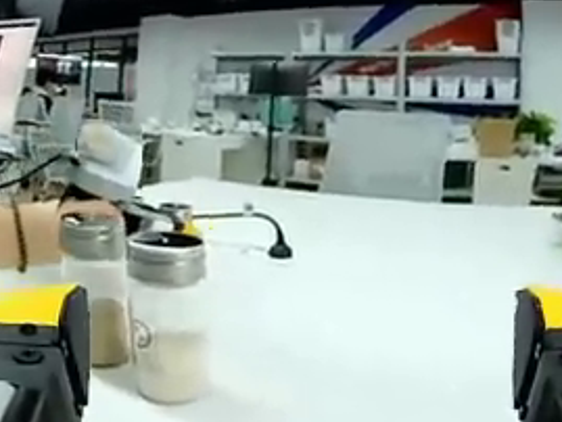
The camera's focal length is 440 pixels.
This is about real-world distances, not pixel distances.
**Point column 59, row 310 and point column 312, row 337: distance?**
1.2 feet.

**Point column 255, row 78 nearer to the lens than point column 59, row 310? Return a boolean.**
False

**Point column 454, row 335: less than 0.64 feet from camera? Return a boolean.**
False

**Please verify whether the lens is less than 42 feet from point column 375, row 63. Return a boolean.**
True

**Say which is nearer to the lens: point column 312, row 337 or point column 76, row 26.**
Point column 312, row 337.

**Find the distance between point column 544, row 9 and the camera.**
13.7 feet.

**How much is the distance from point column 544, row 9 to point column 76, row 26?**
20.9 feet.

